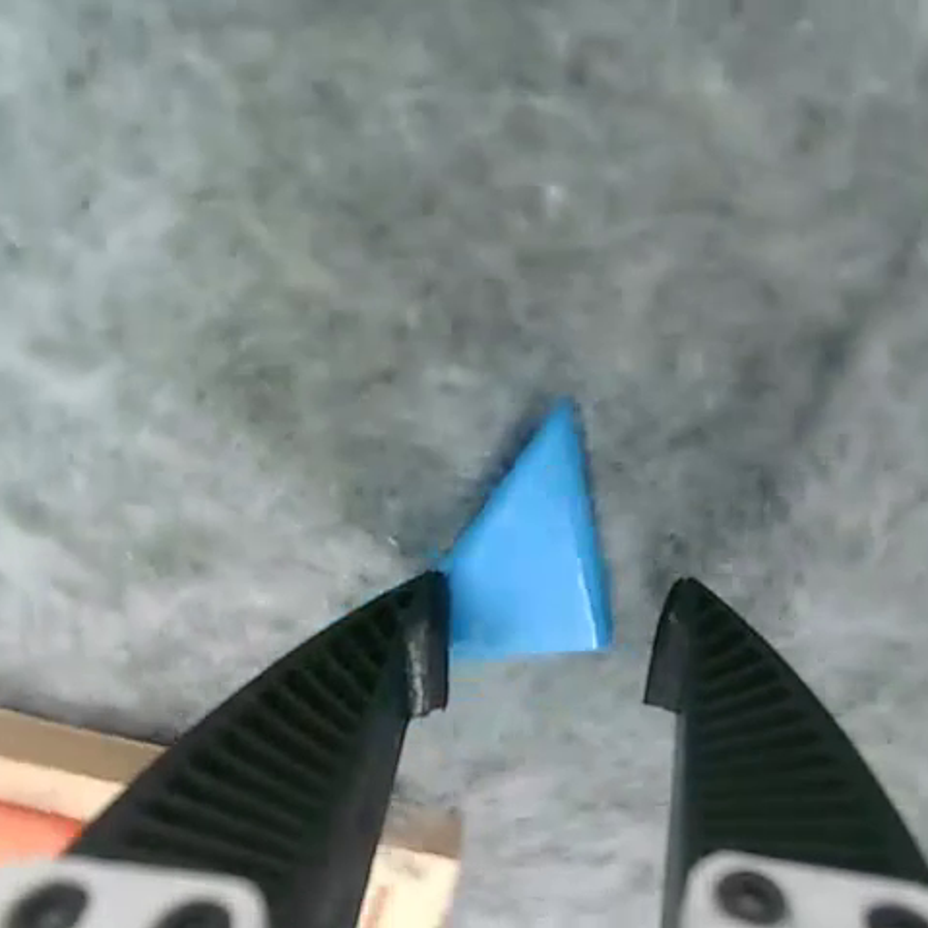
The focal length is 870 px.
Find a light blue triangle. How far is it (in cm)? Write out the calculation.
Location: (535, 553)
Endpoints: (456, 541), (593, 523)
Apparent size = sqrt((593 - 456)^2 + (541 - 523)^2) = 138 px
Physical size: about 1.9 cm
Depth = focal length * physical size / apparent size = 870 * 1.9 / 138 = 12.0 cm
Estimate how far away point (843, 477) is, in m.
0.116
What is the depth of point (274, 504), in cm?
12.1
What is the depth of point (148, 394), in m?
0.115
